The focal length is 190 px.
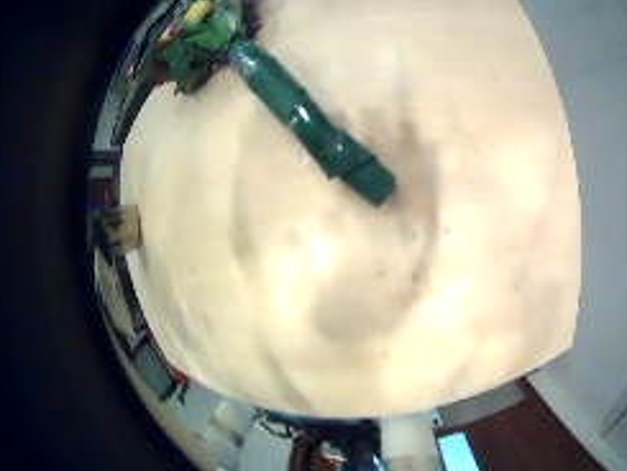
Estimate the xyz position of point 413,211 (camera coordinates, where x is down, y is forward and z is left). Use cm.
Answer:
(-2.4, 17.6, -9.7)

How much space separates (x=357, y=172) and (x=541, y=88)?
273 mm

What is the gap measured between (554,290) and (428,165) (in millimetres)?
258

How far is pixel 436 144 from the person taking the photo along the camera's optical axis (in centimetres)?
15.4

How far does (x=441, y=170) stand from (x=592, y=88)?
0.426m

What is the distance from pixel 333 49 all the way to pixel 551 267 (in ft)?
1.341

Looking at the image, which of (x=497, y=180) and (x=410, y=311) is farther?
(x=410, y=311)

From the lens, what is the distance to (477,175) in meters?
0.140

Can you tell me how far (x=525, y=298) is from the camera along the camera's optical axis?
5.32 inches

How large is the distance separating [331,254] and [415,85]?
20.9 cm

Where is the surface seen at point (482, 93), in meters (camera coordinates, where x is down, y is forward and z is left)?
(-0.164, 0.118, -0.162)

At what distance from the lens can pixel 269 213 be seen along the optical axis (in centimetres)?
24.3

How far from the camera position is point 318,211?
218 mm

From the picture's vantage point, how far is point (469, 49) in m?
0.113

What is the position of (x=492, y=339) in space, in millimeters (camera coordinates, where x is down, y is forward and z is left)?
(156, 164, -207)

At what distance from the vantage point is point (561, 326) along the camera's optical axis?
0.361 ft

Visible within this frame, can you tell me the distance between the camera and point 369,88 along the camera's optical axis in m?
0.174

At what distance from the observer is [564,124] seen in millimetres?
66

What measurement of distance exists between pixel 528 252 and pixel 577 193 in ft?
0.400

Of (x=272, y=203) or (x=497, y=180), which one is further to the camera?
(x=272, y=203)

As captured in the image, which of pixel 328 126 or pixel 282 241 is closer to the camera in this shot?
pixel 328 126
